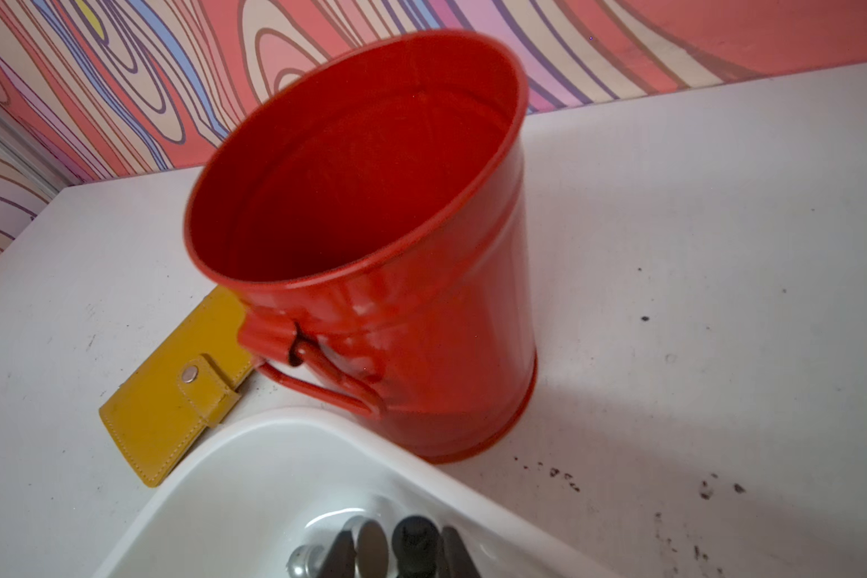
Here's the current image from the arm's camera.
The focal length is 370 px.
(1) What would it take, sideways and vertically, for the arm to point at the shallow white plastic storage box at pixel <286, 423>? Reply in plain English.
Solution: The sideways and vertical offset from the gripper's axis to the shallow white plastic storage box at pixel <286, 423> is 3.7 centimeters to the left and 0.9 centimeters up.
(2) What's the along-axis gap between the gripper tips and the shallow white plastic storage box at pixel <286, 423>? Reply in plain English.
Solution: Only counting the approach direction, the shallow white plastic storage box at pixel <286, 423> is forward of the fingertip plane by 3.5 centimeters.
